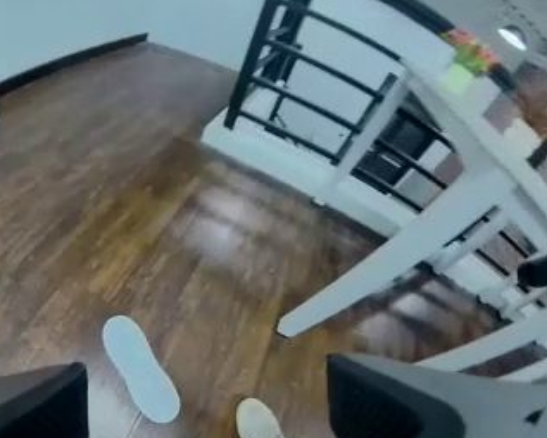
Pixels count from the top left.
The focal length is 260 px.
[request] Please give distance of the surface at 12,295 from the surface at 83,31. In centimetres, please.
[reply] 207.6 centimetres
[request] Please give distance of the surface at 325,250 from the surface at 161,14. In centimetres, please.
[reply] 283.7 centimetres
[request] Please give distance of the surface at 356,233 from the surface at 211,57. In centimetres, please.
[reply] 230.6 centimetres
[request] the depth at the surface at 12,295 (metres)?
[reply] Depth: 0.516 metres.
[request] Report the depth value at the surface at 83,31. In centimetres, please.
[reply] Roughly 144.7 centimetres.
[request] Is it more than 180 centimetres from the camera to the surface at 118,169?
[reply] No.
